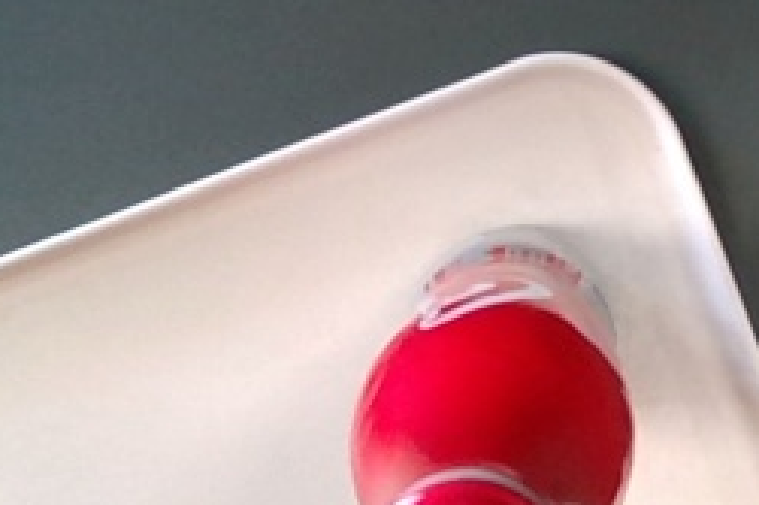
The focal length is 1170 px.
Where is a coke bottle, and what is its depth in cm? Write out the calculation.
Location: (494, 415)
Opposite edges: (358, 486), (621, 486)
Size in pixels = 621 − 358 = 263 px
Real size ≈ 4.0 cm
Distance = focal length × real size / size in pixels = 1170 × 4.0 / 263 = 17.8 cm
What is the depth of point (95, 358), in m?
0.316
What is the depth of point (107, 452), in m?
0.316
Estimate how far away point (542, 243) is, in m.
0.311
